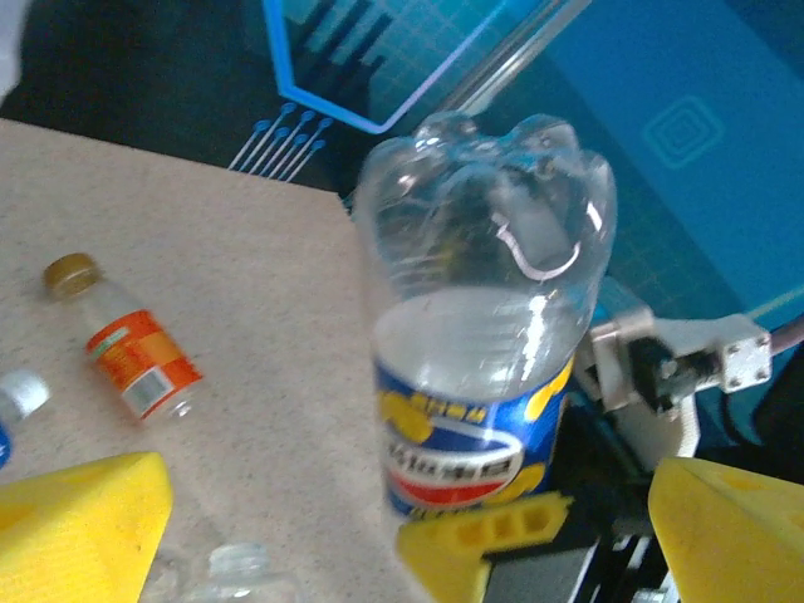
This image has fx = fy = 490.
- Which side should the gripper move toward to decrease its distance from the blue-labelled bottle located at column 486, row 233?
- right
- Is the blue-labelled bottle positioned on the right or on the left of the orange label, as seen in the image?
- right
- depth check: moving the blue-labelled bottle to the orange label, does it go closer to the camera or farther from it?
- farther
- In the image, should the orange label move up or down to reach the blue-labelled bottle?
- up
